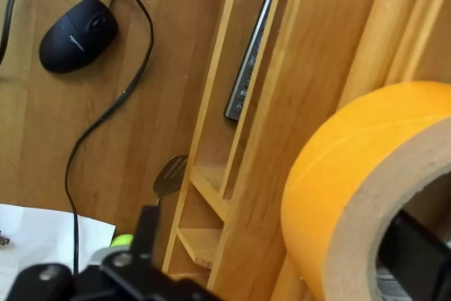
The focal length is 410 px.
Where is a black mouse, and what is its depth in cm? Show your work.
Position in the image: (81, 34)
Endpoints: (47, 69), (108, 8)
Apparent size = √((108 - 47)² + (69 - 8)²) = 86 px
True size ≈ 10.7 cm
Distance = focal length × true size / apparent size = 410 × 10.7 / 86 = 51.0 cm
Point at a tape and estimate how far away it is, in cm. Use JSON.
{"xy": [427, 149], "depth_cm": 13.3}
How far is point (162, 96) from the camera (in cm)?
58.7
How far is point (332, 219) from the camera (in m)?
0.144
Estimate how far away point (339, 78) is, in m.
0.219
